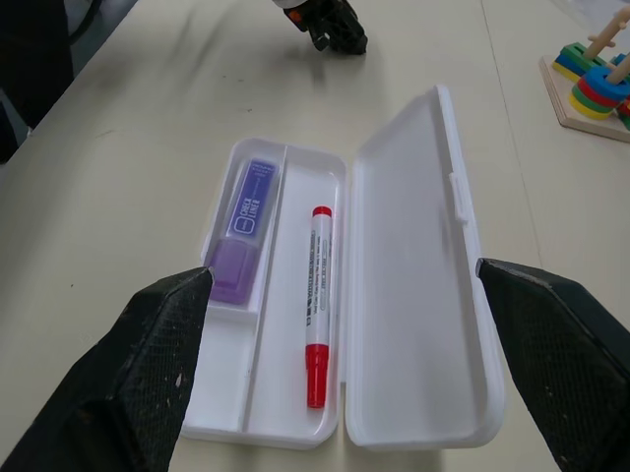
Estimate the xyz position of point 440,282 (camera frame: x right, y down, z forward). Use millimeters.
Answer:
(58, 21, 172)

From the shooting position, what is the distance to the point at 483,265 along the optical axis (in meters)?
0.101

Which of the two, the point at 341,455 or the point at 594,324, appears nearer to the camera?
the point at 594,324

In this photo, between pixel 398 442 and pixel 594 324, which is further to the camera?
pixel 398 442

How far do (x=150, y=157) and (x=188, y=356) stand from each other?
8.70 inches

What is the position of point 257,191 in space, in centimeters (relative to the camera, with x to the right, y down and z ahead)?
(-3.5, -2.9, 25.6)

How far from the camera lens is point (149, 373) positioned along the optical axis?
64mm

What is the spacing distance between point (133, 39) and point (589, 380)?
38.7 centimetres

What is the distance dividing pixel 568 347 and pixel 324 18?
35.4 cm

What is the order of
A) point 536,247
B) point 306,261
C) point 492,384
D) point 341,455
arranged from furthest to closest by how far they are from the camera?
1. point 536,247
2. point 306,261
3. point 341,455
4. point 492,384

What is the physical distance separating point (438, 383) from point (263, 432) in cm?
9.4

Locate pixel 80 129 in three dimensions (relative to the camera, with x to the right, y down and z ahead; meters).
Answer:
(-0.162, -0.075, 0.269)

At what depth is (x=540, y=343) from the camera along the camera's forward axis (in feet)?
0.242

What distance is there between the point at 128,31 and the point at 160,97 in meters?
0.089

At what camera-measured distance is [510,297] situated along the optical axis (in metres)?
0.086

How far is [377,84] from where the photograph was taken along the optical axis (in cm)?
37.4

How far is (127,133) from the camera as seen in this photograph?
0.277m

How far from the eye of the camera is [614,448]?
58mm

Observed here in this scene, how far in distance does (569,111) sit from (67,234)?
0.482 metres

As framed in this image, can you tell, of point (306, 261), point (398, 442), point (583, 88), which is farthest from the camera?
point (583, 88)

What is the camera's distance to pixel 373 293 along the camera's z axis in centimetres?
21.8

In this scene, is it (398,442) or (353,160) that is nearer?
(398,442)

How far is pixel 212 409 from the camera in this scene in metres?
0.194
